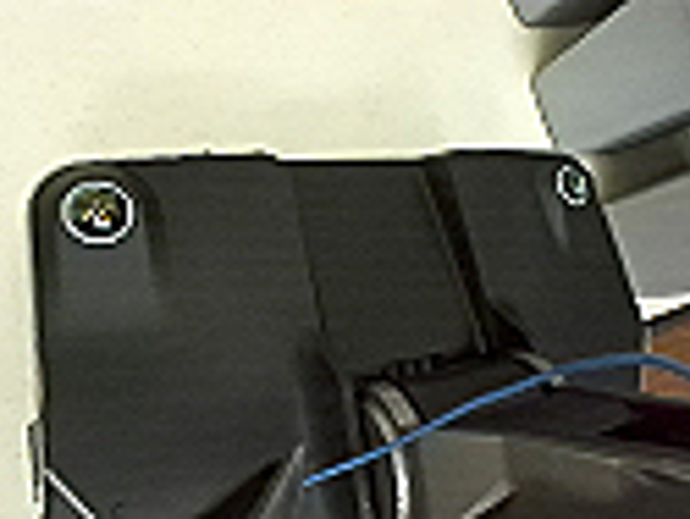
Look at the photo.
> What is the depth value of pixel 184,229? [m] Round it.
Around 0.46 m.
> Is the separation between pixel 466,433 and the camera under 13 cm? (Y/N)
N.
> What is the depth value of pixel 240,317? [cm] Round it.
Around 45 cm.
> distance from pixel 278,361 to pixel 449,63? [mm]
Around 739 mm.
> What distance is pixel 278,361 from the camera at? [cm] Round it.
Around 45 cm.
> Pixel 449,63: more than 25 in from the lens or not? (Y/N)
Y.
